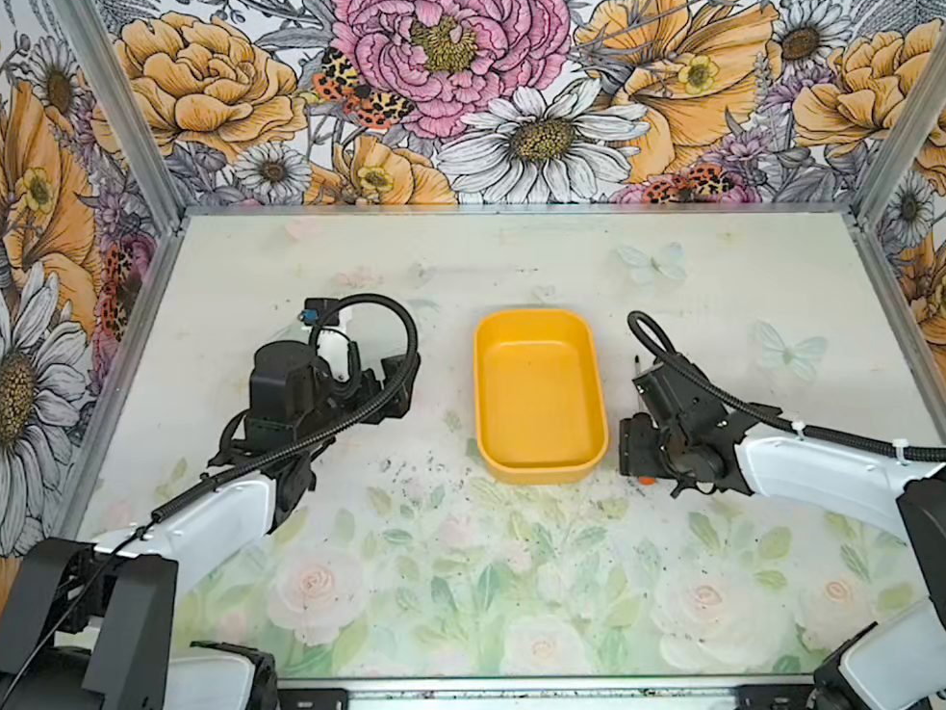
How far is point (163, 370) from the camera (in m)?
1.05
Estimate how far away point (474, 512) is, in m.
0.91
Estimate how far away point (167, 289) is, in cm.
113.7
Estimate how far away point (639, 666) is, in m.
0.80
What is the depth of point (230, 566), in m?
0.86
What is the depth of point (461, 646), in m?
0.81
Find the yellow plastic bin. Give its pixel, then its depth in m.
(540, 408), 0.996 m
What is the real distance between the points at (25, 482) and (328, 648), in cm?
42.6
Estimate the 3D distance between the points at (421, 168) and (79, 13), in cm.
52.5
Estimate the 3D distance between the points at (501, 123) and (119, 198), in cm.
60.1
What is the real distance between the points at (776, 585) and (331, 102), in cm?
89.1
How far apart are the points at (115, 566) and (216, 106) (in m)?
0.82
